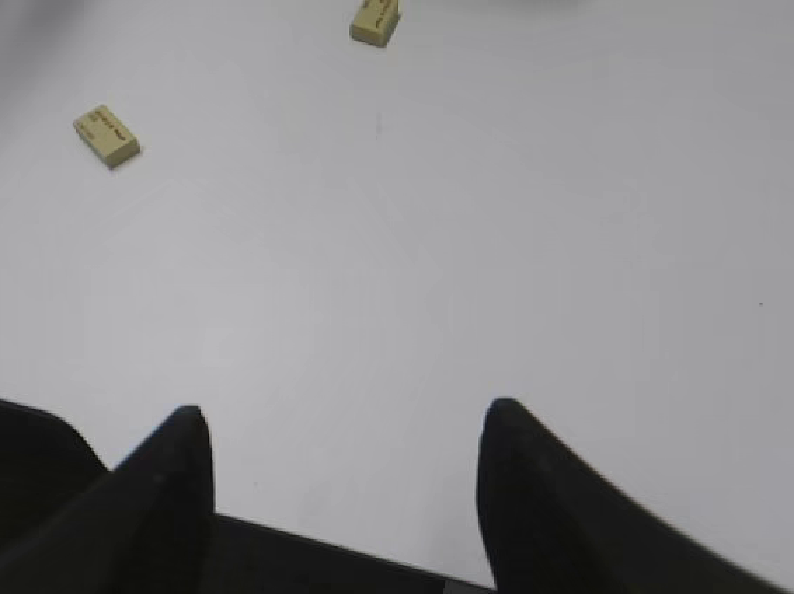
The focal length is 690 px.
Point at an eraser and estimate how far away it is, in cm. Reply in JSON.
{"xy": [105, 133], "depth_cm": 37.9}
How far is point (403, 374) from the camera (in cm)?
33.6
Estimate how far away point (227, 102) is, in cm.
40.4
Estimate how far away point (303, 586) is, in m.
0.964
